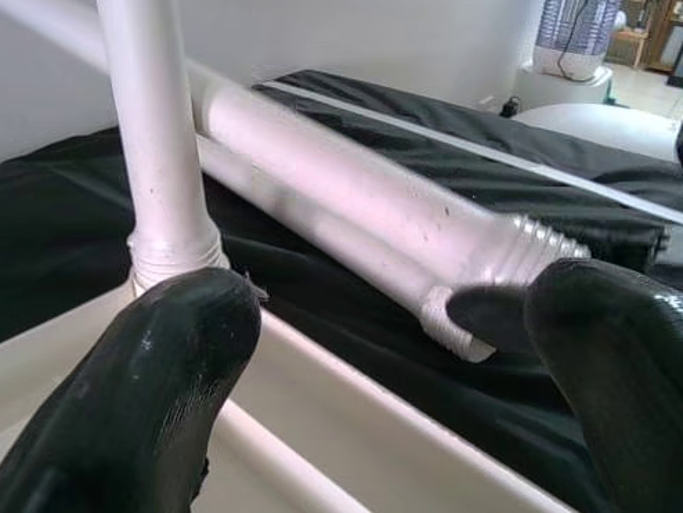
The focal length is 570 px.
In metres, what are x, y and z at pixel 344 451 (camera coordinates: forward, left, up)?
(0.256, -0.002, -0.089)

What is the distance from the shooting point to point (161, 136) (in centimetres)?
27.2

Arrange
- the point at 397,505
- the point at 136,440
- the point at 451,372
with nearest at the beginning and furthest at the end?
1. the point at 136,440
2. the point at 397,505
3. the point at 451,372

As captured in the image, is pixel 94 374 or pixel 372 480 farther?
pixel 372 480

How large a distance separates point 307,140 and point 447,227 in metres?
0.08

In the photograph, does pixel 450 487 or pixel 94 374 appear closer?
pixel 94 374

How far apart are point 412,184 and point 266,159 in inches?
2.92

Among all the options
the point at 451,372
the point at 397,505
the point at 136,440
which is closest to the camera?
the point at 136,440

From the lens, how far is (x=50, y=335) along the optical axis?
11.66 inches

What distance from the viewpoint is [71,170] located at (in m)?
0.50

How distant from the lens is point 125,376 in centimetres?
6.4

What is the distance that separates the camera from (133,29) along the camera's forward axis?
0.25 metres

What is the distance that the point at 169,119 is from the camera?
272mm

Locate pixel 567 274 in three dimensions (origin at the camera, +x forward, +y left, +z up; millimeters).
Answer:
(92, -37, -3)

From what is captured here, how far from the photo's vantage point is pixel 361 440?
260mm

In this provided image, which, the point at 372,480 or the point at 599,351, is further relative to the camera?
the point at 372,480

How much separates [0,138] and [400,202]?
1.408 ft

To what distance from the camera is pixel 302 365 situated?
296 mm

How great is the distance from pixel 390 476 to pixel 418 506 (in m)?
0.02

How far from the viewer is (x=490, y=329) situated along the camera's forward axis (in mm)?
255

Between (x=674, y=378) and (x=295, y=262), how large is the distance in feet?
1.23

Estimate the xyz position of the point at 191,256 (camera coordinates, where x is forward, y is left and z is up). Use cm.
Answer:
(30.1, 8.0, 0.0)

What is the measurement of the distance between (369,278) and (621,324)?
31.0cm
